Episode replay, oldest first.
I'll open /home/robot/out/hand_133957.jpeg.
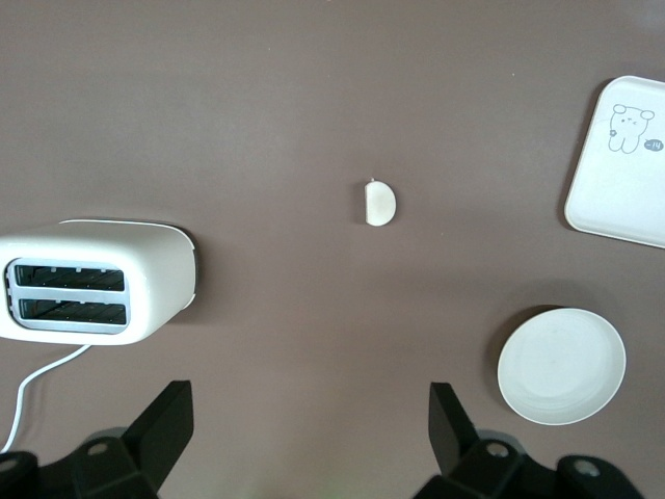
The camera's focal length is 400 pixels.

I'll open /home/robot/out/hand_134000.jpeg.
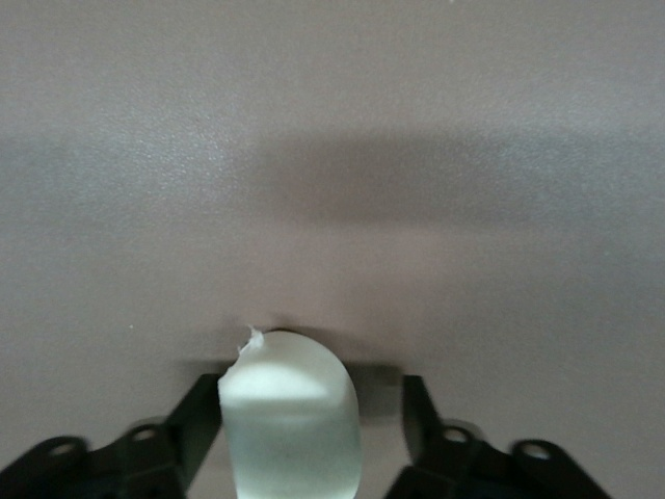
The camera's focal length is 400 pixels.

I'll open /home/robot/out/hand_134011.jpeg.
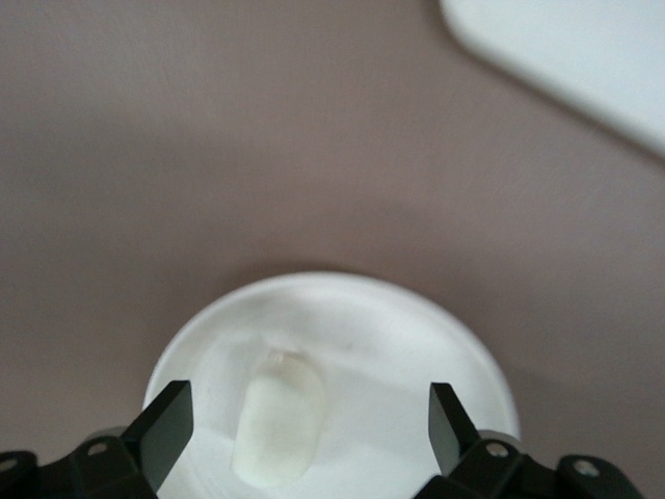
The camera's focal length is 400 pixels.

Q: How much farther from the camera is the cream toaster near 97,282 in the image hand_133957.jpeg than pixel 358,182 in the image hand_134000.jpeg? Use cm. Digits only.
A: 36.0
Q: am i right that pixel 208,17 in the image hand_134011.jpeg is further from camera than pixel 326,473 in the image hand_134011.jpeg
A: No
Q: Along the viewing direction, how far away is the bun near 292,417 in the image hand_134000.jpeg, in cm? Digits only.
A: 12.4
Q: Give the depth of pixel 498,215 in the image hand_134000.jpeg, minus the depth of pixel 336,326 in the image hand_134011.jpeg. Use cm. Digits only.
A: -7.9
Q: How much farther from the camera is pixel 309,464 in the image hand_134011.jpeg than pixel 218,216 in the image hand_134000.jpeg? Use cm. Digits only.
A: 8.4
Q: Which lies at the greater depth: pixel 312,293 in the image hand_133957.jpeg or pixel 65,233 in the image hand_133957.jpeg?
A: pixel 312,293 in the image hand_133957.jpeg
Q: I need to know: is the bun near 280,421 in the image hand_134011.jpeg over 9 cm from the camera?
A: Yes
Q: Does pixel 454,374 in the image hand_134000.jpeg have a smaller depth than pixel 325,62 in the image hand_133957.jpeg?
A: Yes
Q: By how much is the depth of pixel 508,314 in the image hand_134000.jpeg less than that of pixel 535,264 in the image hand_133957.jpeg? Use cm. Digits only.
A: 47.4
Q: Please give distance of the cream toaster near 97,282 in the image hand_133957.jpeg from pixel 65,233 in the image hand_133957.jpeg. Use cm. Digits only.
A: 8.2
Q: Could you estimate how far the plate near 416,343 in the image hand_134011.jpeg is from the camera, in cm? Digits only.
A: 21.3
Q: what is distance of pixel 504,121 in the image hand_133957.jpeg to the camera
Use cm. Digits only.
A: 57.7
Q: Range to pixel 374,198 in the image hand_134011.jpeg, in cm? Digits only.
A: 20.8
